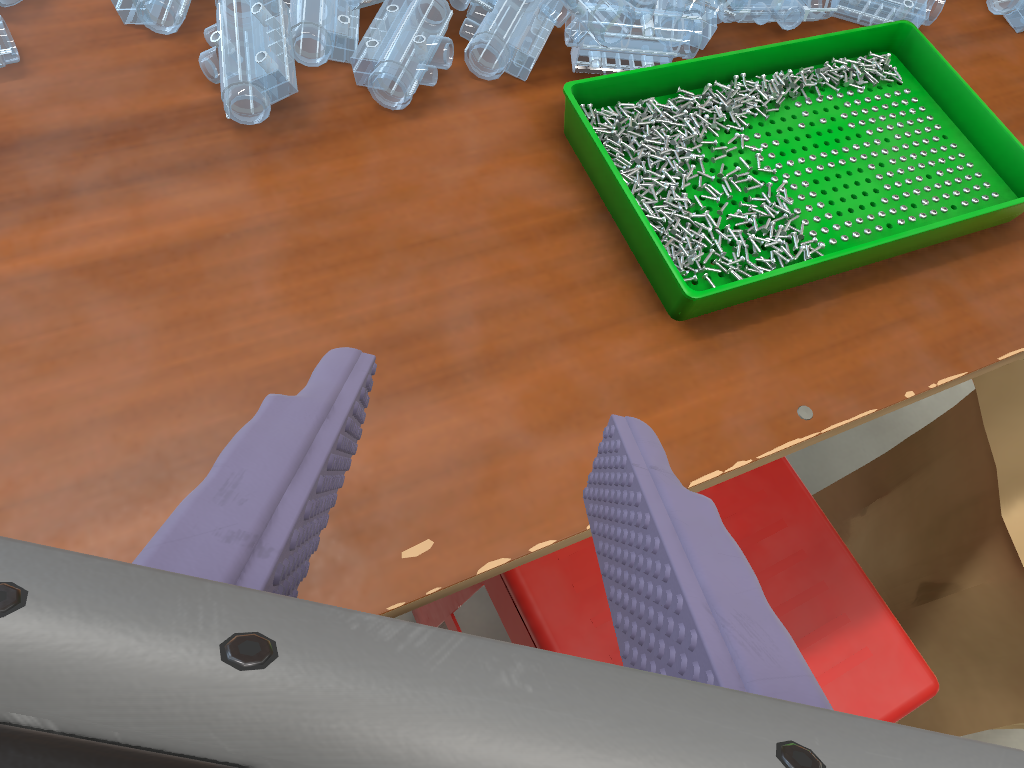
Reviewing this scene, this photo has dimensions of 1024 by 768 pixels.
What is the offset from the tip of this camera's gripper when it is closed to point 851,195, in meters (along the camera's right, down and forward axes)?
(0.206, -0.121, 0.262)

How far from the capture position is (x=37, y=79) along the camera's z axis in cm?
41.7

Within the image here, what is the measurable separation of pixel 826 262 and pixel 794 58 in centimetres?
16.7

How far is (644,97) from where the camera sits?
1.507 feet

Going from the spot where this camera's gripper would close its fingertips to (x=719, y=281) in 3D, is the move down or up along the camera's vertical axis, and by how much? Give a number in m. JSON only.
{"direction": "up", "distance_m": 0.065}

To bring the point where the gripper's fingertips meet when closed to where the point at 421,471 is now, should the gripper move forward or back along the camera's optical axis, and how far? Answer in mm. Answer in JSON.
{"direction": "forward", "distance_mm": 156}

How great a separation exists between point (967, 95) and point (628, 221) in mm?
253

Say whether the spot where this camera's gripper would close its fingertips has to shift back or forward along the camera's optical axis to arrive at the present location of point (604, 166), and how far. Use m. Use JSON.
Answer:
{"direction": "forward", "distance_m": 0.228}

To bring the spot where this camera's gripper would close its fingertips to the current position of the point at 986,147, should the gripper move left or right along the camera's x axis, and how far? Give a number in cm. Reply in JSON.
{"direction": "right", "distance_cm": 30.2}

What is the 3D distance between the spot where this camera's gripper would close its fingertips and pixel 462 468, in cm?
16.3

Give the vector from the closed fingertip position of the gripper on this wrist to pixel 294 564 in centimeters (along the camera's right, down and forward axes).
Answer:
(-2.4, 1.5, -7.5)

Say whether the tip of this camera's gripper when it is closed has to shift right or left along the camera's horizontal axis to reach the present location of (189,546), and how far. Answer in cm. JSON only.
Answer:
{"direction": "left", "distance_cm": 3.2}

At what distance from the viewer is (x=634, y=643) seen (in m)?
0.130

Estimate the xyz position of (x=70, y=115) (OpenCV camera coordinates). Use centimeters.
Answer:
(-23.6, -14.4, 40.9)

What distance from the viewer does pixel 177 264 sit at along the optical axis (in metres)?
0.375

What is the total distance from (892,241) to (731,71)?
14.9cm

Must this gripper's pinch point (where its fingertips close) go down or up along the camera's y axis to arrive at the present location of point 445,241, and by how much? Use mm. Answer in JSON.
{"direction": "up", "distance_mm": 86}

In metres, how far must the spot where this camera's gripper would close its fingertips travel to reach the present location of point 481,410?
0.175

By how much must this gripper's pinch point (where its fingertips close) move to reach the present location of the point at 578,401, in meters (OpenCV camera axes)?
(0.039, -0.002, 0.184)

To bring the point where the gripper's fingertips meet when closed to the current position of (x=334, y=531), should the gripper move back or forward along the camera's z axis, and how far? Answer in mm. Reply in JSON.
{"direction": "forward", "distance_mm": 138}
